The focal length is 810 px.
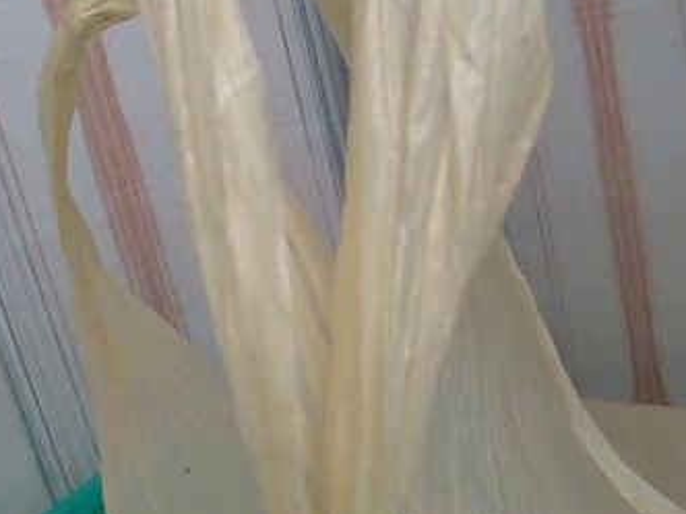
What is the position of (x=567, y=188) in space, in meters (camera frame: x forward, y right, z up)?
(0.758, 0.210, 0.064)

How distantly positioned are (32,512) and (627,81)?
58.7 centimetres

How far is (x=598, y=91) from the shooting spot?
0.711 metres

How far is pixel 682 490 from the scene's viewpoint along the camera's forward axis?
588 millimetres

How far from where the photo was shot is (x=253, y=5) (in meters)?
0.754

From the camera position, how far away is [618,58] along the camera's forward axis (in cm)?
69.1

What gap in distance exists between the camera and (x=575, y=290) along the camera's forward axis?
2.580 ft

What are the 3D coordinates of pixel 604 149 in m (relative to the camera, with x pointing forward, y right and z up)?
(0.725, 0.234, 0.097)

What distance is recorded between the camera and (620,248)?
746 mm

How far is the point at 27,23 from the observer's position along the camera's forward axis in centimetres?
58.0

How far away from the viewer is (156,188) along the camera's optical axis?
26.30 inches

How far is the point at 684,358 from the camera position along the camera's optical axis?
0.744 meters

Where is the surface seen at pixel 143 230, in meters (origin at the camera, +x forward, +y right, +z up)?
(0.658, -0.164, 0.022)
